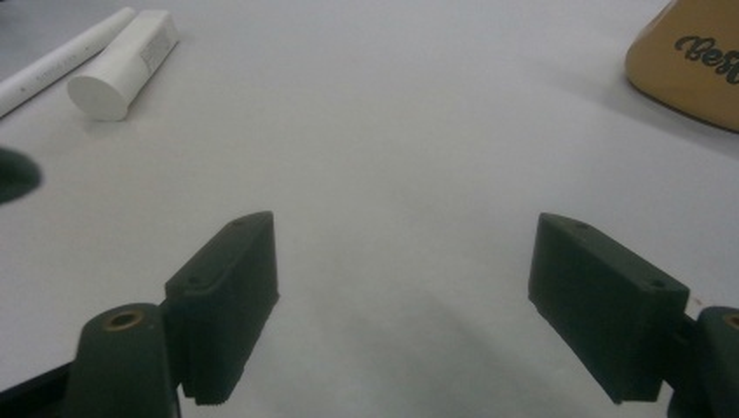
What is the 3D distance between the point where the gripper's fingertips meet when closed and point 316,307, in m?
0.04

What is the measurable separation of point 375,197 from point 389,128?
0.159 feet

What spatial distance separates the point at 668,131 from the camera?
191mm

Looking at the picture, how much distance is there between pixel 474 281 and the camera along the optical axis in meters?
0.14

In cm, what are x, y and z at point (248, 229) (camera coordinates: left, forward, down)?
(2.8, 8.6, 0.5)

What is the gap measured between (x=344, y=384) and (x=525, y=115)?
0.16m

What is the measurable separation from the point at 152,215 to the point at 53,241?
0.04 metres

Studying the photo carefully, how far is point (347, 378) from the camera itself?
0.12m

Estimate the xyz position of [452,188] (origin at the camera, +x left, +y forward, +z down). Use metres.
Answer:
(-0.037, 0.169, -0.009)

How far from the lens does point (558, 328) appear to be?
87 millimetres

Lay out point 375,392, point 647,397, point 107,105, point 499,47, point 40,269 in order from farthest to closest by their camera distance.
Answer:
point 499,47 → point 107,105 → point 40,269 → point 375,392 → point 647,397

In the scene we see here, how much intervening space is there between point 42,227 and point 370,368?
14.9 centimetres

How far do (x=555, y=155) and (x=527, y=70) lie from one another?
76mm

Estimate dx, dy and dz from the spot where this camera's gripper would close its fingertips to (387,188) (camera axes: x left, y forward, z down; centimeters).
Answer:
(0.1, 5.7, -1.6)

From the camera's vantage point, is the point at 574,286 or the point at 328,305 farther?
the point at 328,305

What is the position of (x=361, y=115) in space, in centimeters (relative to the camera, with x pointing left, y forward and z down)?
(0.4, 20.3, -5.0)

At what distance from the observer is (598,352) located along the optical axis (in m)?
0.07

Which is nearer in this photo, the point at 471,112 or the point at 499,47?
the point at 471,112

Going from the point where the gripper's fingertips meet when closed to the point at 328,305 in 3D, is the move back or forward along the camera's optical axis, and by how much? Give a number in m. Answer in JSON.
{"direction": "forward", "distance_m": 0.022}

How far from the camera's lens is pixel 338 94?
21.6cm

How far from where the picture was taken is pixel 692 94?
185mm

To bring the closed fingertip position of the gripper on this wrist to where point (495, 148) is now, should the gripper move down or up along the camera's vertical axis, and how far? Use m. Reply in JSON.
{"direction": "up", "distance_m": 0.036}

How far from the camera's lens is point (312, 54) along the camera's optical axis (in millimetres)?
244

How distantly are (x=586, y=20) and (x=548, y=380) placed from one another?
0.26 meters

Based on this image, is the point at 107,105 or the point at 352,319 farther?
the point at 107,105

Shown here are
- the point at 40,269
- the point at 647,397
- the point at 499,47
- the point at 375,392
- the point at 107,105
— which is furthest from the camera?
the point at 499,47

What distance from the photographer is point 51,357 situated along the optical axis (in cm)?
12.3
